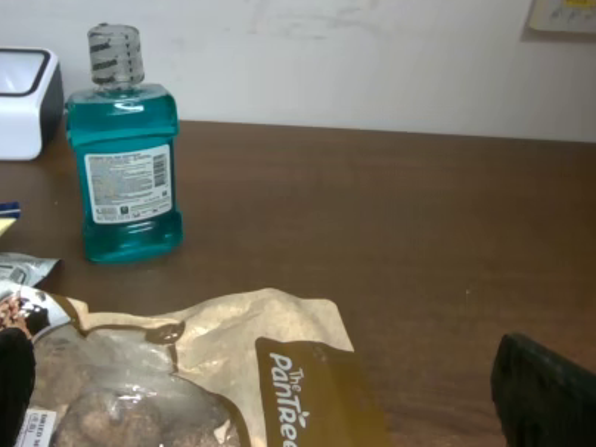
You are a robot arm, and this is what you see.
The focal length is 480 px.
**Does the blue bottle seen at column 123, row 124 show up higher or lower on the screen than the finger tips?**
higher

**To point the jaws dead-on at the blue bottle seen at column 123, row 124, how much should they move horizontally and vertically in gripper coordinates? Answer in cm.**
left 9.3cm, down 2.7cm

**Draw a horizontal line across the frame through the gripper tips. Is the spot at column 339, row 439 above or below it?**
below

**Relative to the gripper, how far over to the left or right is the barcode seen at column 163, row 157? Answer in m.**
left 0.072m

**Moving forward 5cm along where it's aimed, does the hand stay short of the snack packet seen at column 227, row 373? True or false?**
true

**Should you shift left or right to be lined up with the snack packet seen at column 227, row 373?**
left

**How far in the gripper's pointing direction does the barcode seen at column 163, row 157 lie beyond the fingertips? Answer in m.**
approximately 0.248m

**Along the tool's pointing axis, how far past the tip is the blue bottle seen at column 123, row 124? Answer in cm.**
approximately 23.2cm

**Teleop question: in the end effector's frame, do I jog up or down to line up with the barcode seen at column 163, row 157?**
down

